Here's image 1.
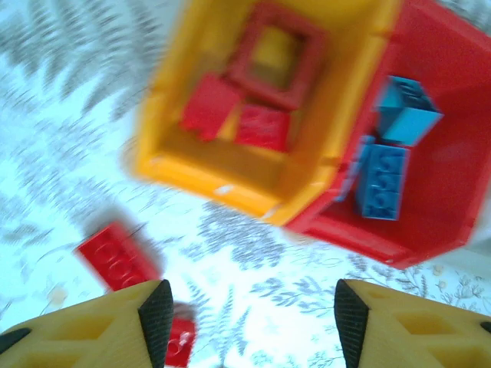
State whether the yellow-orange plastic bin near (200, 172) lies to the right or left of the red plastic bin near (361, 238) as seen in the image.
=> left
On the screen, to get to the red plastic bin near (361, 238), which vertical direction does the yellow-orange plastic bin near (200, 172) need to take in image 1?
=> down
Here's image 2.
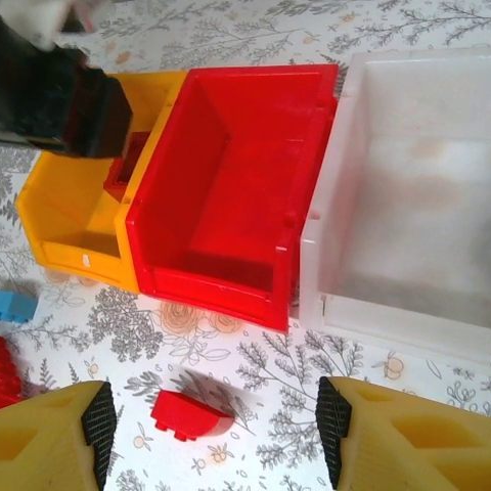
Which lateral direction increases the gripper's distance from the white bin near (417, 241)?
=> left
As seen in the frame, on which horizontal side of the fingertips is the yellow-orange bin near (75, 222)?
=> left
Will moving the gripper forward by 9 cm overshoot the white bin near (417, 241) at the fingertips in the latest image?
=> no
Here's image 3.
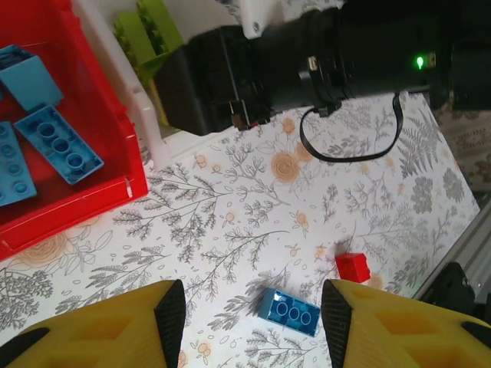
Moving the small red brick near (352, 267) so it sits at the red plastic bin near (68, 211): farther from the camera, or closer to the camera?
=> closer
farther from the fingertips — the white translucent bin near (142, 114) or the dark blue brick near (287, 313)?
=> the dark blue brick
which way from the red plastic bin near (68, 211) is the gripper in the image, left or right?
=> right
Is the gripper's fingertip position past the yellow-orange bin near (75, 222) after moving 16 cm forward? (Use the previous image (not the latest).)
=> no
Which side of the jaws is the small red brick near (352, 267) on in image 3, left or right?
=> right
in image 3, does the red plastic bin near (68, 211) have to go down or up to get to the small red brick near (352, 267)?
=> down
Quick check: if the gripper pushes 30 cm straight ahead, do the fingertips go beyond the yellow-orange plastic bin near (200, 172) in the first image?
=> yes
